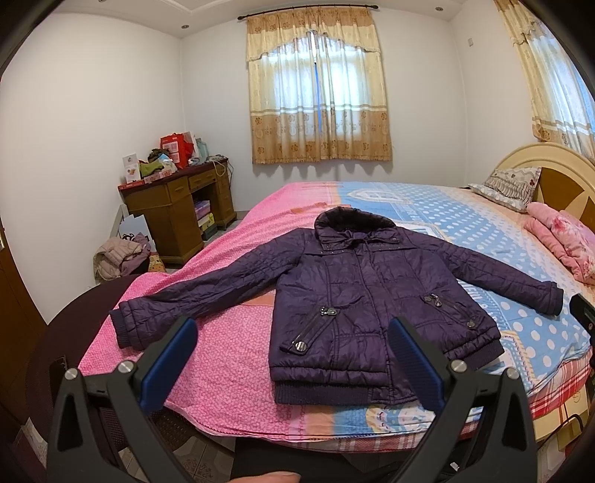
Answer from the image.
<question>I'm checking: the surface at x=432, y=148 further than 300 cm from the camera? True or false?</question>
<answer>False.</answer>
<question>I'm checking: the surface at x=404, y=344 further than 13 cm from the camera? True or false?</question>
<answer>False.</answer>
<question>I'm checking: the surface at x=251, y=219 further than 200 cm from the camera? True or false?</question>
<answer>False.</answer>
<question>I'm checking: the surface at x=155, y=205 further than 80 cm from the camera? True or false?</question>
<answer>True.</answer>
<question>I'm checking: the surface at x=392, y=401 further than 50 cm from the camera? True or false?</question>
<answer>False.</answer>
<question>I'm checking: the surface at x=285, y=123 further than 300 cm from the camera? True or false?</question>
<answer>False.</answer>
